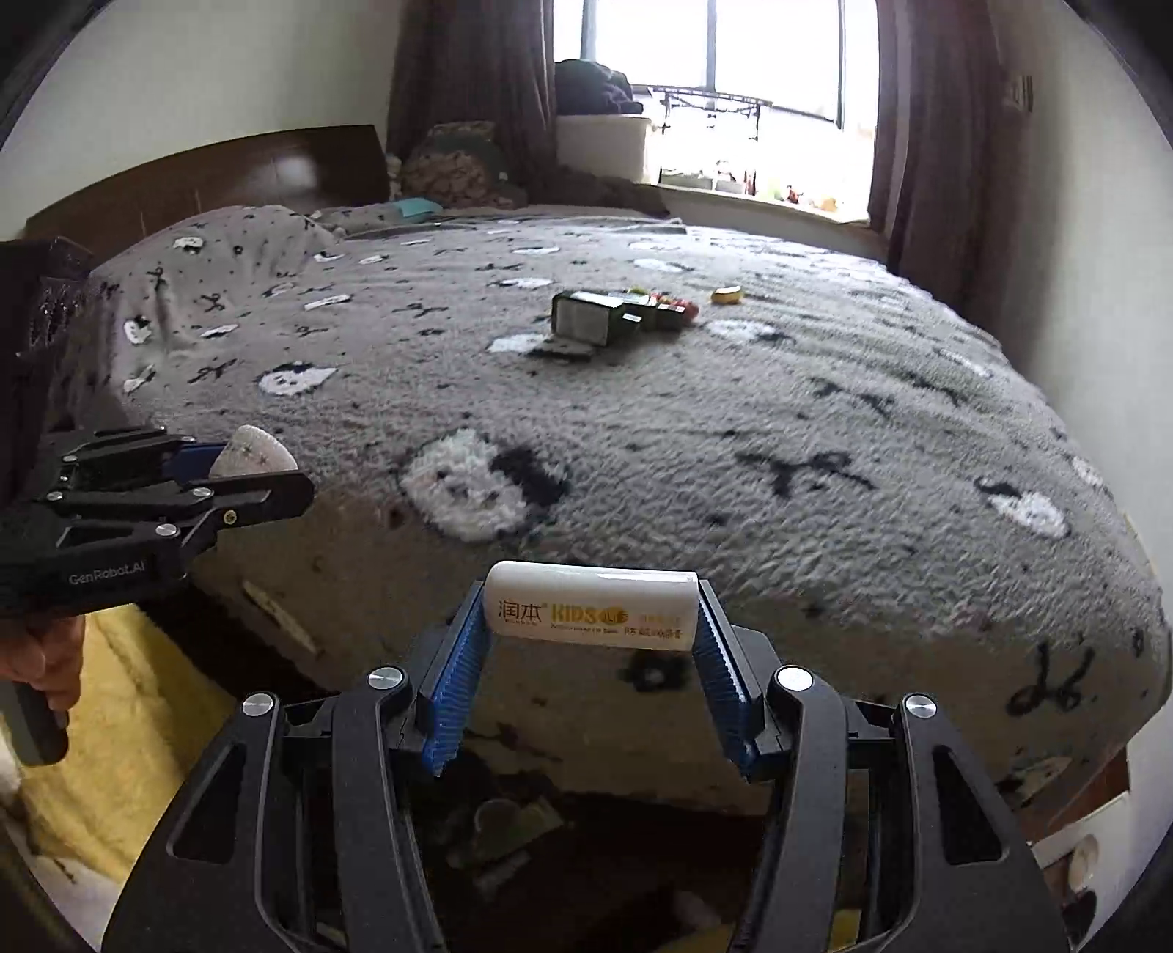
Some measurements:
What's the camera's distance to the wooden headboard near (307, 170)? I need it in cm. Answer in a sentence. The wooden headboard near (307, 170) appears at a camera distance of 113.0 centimetres.
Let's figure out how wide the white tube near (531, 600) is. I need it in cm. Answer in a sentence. To grasp the white tube near (531, 600), the gripper must open about 1.9 centimetres.
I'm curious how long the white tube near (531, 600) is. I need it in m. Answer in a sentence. Measured end to end, the white tube near (531, 600) is approximately 0.052 metres.
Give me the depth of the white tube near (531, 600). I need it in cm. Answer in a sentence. Along the camera's viewing axis, the white tube near (531, 600) is 10.6 centimetres out.
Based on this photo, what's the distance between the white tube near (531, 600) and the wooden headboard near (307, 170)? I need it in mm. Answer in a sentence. As the crow flies, the white tube near (531, 600) to the wooden headboard near (307, 170) is 1861 millimetres.
